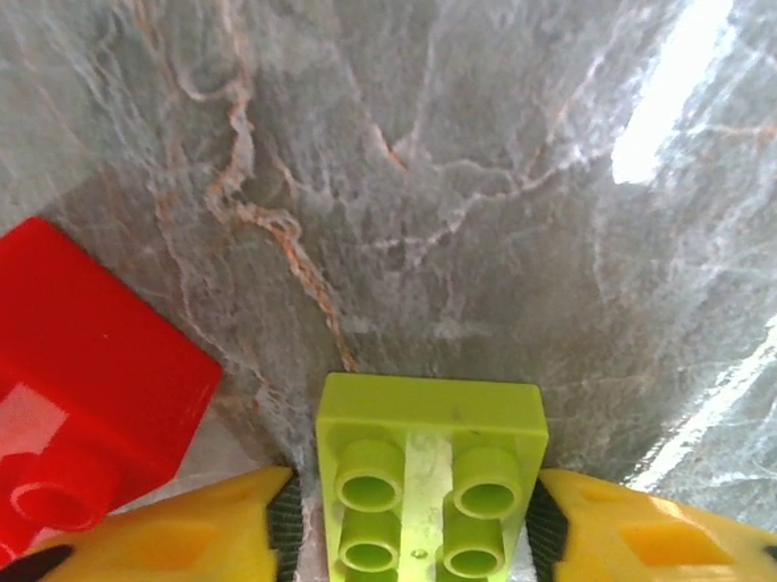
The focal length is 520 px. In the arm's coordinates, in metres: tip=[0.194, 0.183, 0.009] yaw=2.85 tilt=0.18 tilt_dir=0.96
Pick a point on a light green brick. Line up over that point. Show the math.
Light green brick: at (429, 432)
Going straight down, the gripper lands at: (416, 489)
Offset right in the picture ≈ 0.002 m
Offset up in the picture ≈ 0.027 m
Picture right, in the arm's axes = (cos(yaw), sin(yaw)) = (cos(2.85), sin(2.85)) = (-0.958, 0.287)
Picture up, in the arm's axes = (-sin(yaw), cos(yaw)) = (-0.287, -0.958)
Move = offset right × picture right + offset up × picture up = 0.002 × (-0.958, 0.287) + 0.027 × (-0.287, -0.958) = (-0.010, -0.025) m
Goal = tip + move = (0.194, 0.183) + (-0.010, -0.025) = (0.184, 0.158) m
Length of the move = √((-0.010)² + (-0.025)²) = 0.027 m
Lined up to begin with (within 0.02 m)? 0.027 ≥ 0.02, so no
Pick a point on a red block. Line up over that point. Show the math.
Red block: at (79, 379)
Going straight down, the gripper lands at: (416, 489)
Offset right in the picture ≈ -0.038 m
Offset up in the picture ≈ 0.041 m
Picture right, in the arm's axes = (cos(yaw), sin(yaw)) = (cos(2.85), sin(2.85)) = (-0.958, 0.287)
Picture up, in the arm's axes = (-sin(yaw), cos(yaw)) = (-0.287, -0.958)
Move = offset right × picture right + offset up × picture up = -0.038 × (-0.958, 0.287) + 0.041 × (-0.287, -0.958) = (0.025, -0.050) m
Goal = tip + move = (0.194, 0.183) + (0.025, -0.050) = (0.219, 0.133) m
Length of the move = √(0.025² + (-0.050)²) = 0.056 m
Lined up to begin with (within 0.02 m)? 0.056 ≥ 0.02, so no
